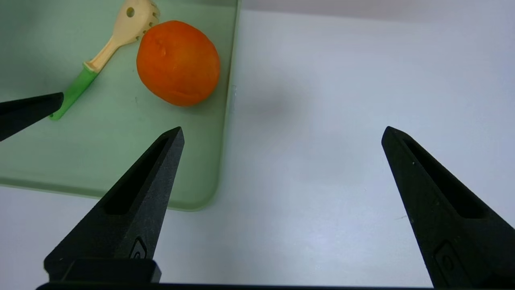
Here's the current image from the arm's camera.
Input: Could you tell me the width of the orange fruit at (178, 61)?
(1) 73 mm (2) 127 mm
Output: (1) 73 mm
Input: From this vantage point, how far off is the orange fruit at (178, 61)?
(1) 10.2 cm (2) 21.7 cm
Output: (2) 21.7 cm
